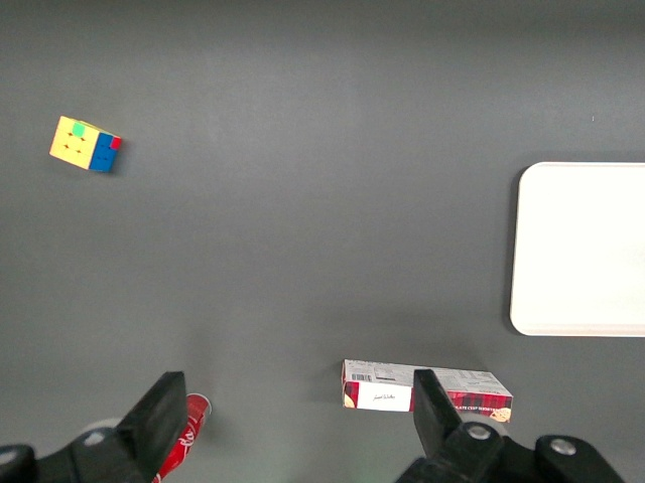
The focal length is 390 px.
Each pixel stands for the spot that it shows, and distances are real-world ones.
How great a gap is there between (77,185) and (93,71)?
0.17 meters

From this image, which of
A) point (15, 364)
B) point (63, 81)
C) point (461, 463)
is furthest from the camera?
point (15, 364)

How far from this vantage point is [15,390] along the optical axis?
0.64 m

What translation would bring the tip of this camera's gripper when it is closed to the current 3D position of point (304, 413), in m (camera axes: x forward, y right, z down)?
(0.469, -0.021, 0.218)

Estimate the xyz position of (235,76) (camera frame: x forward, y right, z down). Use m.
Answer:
(0.571, -0.132, -0.250)

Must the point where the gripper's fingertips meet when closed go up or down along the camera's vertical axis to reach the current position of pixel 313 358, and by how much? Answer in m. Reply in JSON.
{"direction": "down", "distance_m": 0.126}

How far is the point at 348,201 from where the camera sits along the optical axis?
591 mm

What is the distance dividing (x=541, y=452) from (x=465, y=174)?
1.766ft

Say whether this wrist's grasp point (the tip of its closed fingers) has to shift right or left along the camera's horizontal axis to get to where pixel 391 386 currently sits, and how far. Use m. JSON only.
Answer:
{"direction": "right", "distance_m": 0.104}

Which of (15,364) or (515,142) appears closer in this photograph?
(515,142)

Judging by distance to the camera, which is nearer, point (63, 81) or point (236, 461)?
point (63, 81)

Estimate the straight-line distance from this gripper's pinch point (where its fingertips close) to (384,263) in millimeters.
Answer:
451

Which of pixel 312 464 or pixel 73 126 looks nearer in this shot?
pixel 73 126

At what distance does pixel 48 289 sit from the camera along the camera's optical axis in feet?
2.01

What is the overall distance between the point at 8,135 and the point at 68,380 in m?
0.39

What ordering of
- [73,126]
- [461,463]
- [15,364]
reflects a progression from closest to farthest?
1. [461,463]
2. [73,126]
3. [15,364]

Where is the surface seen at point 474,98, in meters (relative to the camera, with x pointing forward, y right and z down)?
(0.570, 0.218, -0.218)

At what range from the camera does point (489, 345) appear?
2.021ft

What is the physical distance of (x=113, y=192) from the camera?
59.4 centimetres

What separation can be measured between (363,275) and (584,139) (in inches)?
15.12

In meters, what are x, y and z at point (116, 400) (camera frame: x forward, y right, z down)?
(0.635, -0.342, 0.252)

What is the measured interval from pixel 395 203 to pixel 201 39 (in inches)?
14.68

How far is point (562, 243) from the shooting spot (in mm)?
592

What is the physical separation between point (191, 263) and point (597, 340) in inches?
25.45

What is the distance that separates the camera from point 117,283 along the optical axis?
0.61 metres

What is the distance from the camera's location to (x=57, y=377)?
0.63 metres

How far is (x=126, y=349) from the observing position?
623 mm
